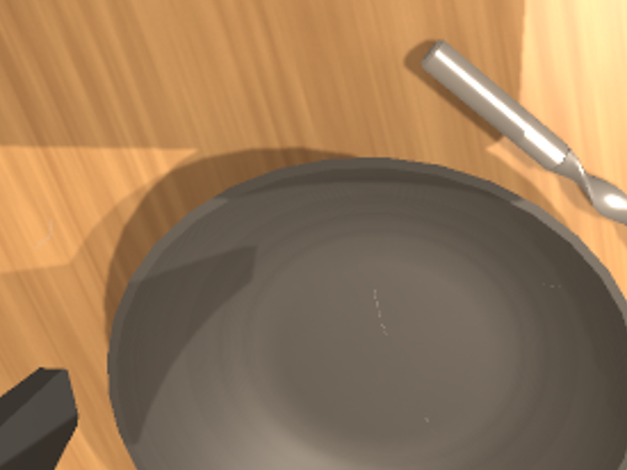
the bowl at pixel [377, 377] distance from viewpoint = 11in
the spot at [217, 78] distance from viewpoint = 10in
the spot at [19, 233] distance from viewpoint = 11in
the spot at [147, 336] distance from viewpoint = 10in
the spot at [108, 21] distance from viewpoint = 10in
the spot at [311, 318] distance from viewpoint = 11in
